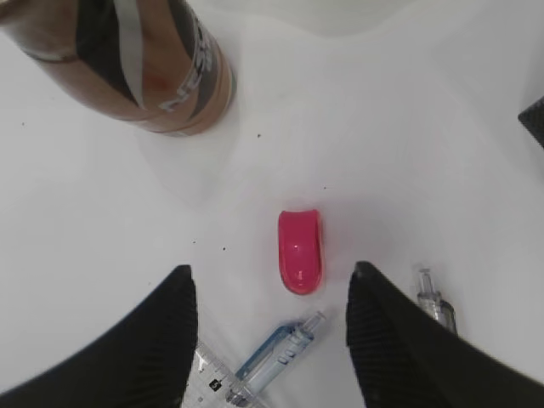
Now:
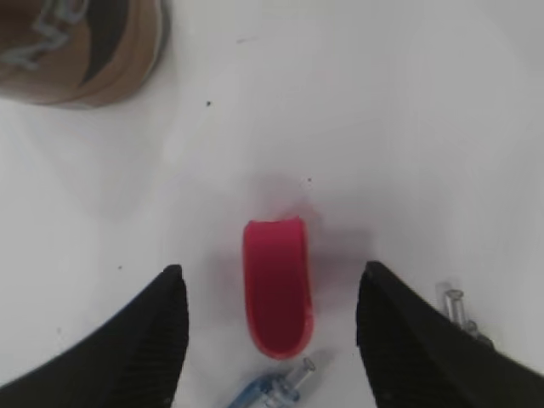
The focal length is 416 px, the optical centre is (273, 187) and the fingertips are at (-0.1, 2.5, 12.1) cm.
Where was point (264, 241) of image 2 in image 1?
[292, 225]
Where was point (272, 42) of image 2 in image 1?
[302, 95]
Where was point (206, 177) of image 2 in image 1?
[255, 181]
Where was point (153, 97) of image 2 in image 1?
[224, 130]
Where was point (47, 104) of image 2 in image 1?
[160, 132]
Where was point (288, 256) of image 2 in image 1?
[307, 236]
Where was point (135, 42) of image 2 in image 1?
[218, 97]
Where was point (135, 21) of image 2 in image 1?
[219, 87]
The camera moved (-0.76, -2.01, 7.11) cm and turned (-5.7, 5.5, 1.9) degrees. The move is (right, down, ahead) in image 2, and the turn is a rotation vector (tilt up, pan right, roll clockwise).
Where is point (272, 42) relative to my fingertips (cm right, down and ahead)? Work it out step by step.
Same point in image 1: (302, 95)
Lens distortion: small
Without the rotation = (302, 95) rotated by (5.7, -5.5, -1.9) degrees = (258, 50)
Parallax in x = 258 - 272 = -14 px
Pixels from centre = 258 - 273 = -15 px
Depth = (focal length · move right - pixels from centre · move ahead) / parallax = (416 · (-0.76) - (-15) · 7.11) / (-14) = (-316.16 - (-106.65)) / (-14) = -209.51 / (-14) = 15.0 cm
Right of the camera = (x - centre x) · depth / focal length = (272 - 273) · 15.0 / 416 = 0.0 cm
Down from the camera = (y - centre y) · depth / focal length = (42 - 187) · 15.0 / 416 = -5.2 cm
Offset = (right, down, depth) - fingertips = (0.0, -5.2, 15.0) - (-0.1, 2.5, 12.1) = (0.1, -7.7, 2.9) cm
If I closed now, would that point be between the fingertips? no
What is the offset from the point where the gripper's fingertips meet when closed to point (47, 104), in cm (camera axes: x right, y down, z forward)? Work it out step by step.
Same point in image 1: (160, 132)
Lens distortion: small
Without the rotation = (160, 132) rotated by (5.7, -5.5, -1.9) degrees = (111, 91)
Parallax in x = 111 - 47 = 64 px
Pixels from centre = 111 - 273 = -162 px
Depth = (focal length · move right - pixels from centre · move ahead) / parallax = (416 · (-0.76) - (-162) · 7.11) / 64 = (-316.16 - (-1151.82)) / 64 = 835.66 / 64 = 13.1 cm
Right of the camera = (x - centre x) · depth / focal length = (47 - 273) · 13.1 / 416 = -7.1 cm
Down from the camera = (y - centre y) · depth / focal length = (104 - 187) · 13.1 / 416 = -2.6 cm
Offset = (right, down, depth) - fingertips = (-7.1, -2.6, 13.1) - (-0.1, 2.5, 12.1) = (-7.0, -5.1, 1.0) cm
If I closed now, would that point be between the fingertips? no
